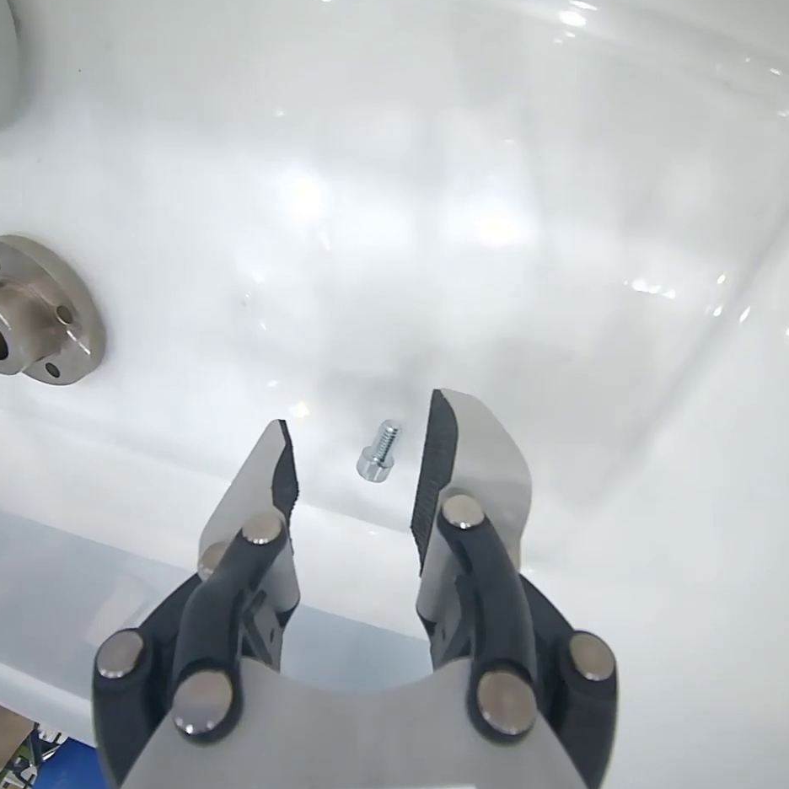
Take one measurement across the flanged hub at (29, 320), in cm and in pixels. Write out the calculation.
Real span ~ 4.8 cm
Edge pixels: (14, 374), (50, 249)
Apparent span = sqrt((50 - 14)**2 + (374 - 249)**2) = 130 px
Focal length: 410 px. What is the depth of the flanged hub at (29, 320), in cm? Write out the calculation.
Distance from the camera = focal length * real span / apparent span = 410 * 4.8 / 130 = 15.1 cm
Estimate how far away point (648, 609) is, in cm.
17.7
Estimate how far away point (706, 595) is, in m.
0.17
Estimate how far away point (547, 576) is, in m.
0.18
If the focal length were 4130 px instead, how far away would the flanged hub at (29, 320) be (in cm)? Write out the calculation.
Distance from the camera = focal length * real span / apparent span = 4130 * 4.8 / 130 = 152.5 cm
